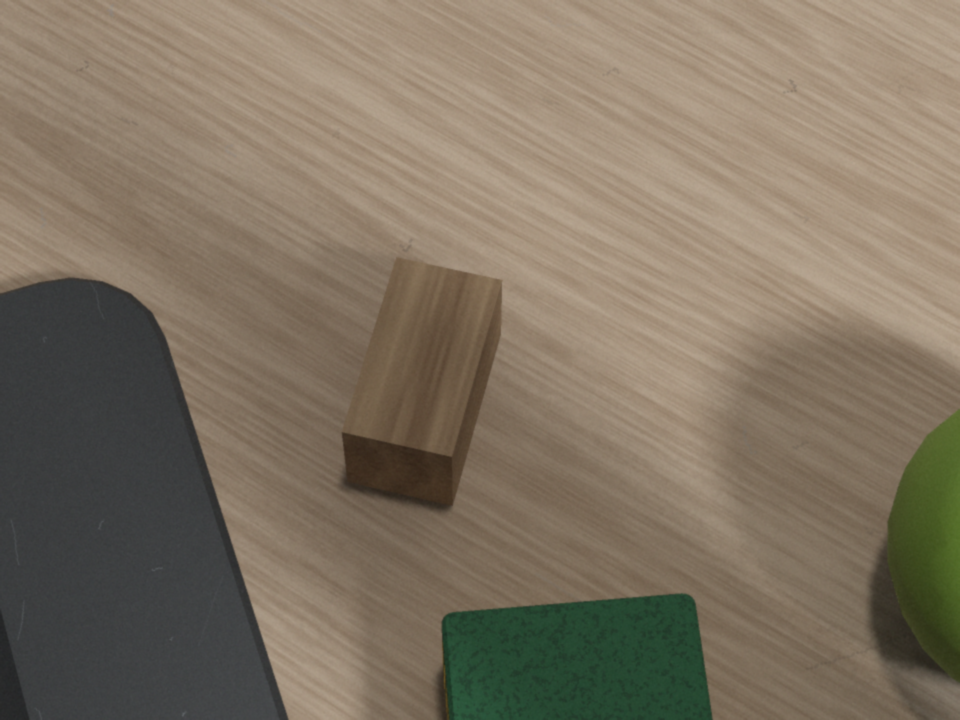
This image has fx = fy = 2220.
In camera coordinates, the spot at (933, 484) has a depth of 473 mm.
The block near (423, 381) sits 516 mm from the camera.
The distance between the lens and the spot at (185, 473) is 522 mm.
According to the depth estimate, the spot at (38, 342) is 539 mm from the camera.
